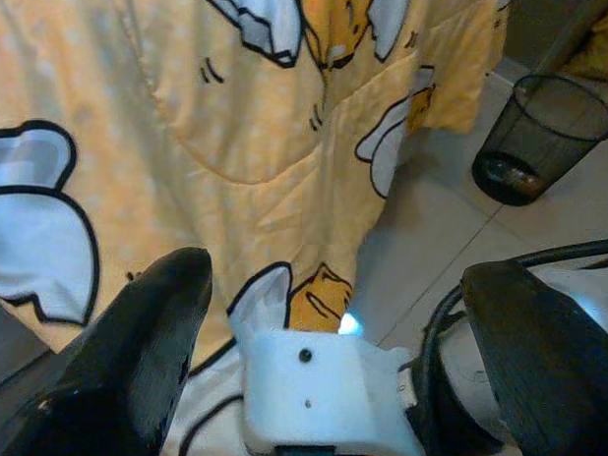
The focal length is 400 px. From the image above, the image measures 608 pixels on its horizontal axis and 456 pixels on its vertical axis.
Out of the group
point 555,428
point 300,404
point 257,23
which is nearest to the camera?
point 555,428

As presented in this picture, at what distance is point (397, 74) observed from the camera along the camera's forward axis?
1.819ft

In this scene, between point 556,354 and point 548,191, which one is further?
point 548,191

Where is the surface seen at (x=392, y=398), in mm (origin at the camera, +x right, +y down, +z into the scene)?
(40, 78, 181)

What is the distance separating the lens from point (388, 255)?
0.916 meters

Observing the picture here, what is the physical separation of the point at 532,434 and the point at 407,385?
0.119 meters

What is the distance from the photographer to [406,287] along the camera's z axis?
2.887 ft

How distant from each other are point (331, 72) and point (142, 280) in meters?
0.407

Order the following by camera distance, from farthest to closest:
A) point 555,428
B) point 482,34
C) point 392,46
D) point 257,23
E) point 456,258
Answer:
point 456,258 → point 482,34 → point 392,46 → point 257,23 → point 555,428

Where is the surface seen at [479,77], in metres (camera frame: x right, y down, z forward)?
(0.332, -0.286, 0.750)

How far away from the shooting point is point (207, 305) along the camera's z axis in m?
0.107

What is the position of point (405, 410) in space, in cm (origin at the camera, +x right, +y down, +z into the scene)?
(4.6, 8.4, 18.1)

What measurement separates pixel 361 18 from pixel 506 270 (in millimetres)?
453

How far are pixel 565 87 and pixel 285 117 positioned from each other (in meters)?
0.861

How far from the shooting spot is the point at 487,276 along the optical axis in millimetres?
93

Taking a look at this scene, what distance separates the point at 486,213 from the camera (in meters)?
0.983

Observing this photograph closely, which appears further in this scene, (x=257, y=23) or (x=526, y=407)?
(x=257, y=23)

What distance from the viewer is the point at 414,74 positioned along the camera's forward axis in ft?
1.868

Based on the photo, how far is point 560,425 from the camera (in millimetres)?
66

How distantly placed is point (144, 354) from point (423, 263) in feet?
2.939

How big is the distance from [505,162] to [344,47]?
648 millimetres

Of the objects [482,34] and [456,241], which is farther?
[456,241]

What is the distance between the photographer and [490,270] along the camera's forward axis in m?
0.093
